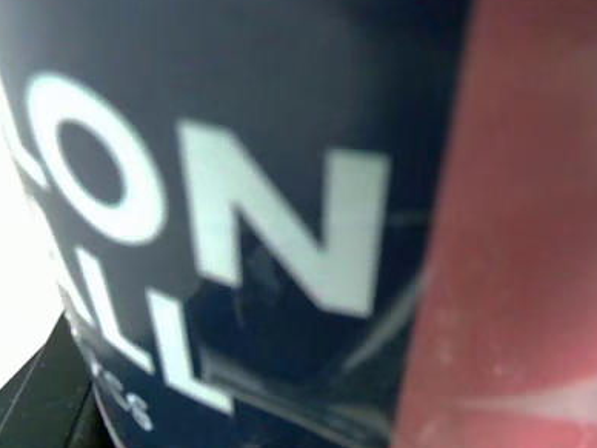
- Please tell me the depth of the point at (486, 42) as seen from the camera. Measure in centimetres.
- 3.4cm
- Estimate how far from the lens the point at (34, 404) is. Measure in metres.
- 0.064m
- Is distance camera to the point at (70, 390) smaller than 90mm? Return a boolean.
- true
